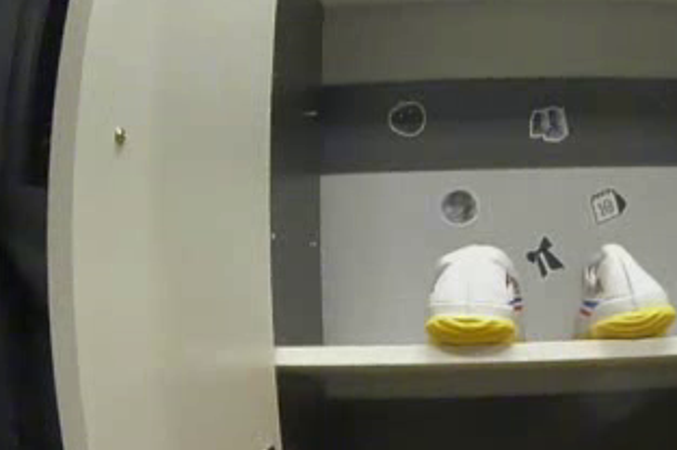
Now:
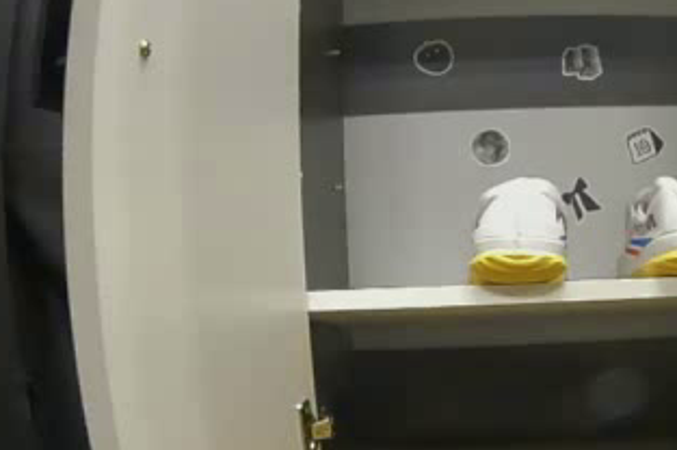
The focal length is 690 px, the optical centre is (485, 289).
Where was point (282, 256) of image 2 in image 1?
[249, 313]
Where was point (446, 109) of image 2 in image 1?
[418, 169]
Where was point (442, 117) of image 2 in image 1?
[413, 177]
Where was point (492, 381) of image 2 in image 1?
[456, 429]
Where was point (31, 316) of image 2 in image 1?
[19, 352]
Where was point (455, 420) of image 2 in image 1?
out of view
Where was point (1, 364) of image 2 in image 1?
out of view
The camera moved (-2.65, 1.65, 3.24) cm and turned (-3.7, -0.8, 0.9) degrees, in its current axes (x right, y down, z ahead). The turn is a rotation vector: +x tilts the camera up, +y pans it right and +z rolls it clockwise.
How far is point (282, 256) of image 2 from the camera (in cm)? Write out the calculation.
In image 1: (249, 313)
Lens distortion: too large to triangulate
Depth by eye ≈ 44.0 cm
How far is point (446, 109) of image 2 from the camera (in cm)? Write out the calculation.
In image 1: (418, 169)
Lens distortion: too large to triangulate
Depth by eye ≈ 70.0 cm
